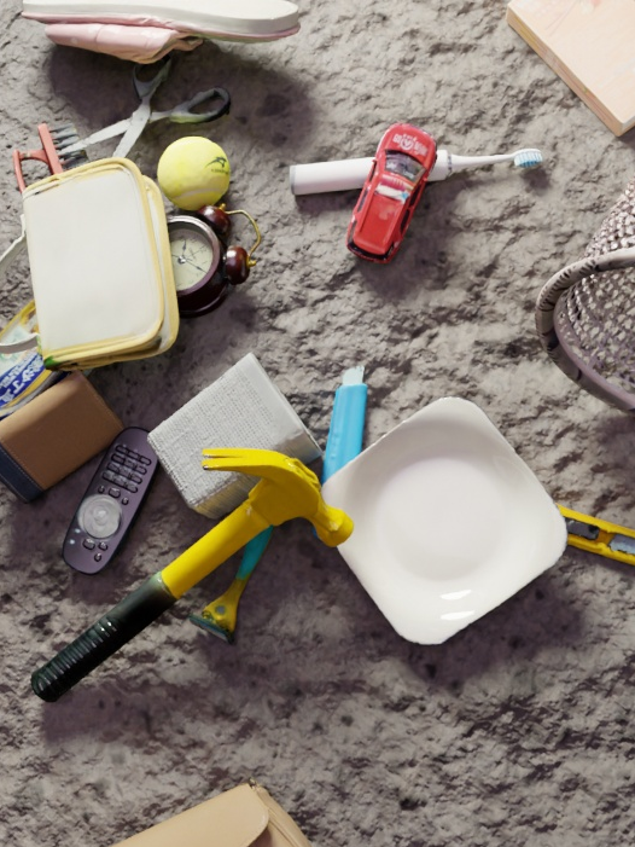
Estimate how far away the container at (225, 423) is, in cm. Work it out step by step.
Edge pixels: (173, 483), (288, 400)
True span parallel to the image plane ≈ 11.9 cm
Span in pixels = √((288 - 173)² + (483 - 400)²) = 142 px
Focal length ≈ 1110 px
Distance = focal length × true span / span in pixels = 1110 × 11.9 / 142 = 93.0 cm
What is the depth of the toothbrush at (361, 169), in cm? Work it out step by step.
Edge pixels: (289, 180), (543, 155)
True span parallel to the image plane ≈ 22.7 cm
Span in pixels = √((543 - 289)² + (180 - 155)²) = 255 px
Distance = focal length × true span / span in pixels = 1110 × 22.7 / 255 = 98.8 cm
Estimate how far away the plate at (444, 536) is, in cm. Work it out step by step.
Edge pixels: (380, 437), (501, 603)
True span parallel to the image plane ≈ 16.7 cm
Span in pixels = √((501 - 380)² + (603 - 437)²) = 205 px
Distance = focal length × true span / span in pixels = 1110 × 16.7 / 205 = 90.4 cm
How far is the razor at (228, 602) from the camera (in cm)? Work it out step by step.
Edge pixels: (272, 528), (195, 625)
True span parallel to the image plane ≈ 10.4 cm
Span in pixels = √((272 - 195)² + (625 - 528)²) = 124 px
Distance = focal length × true span / span in pixels = 1110 × 10.4 / 124 = 93.1 cm
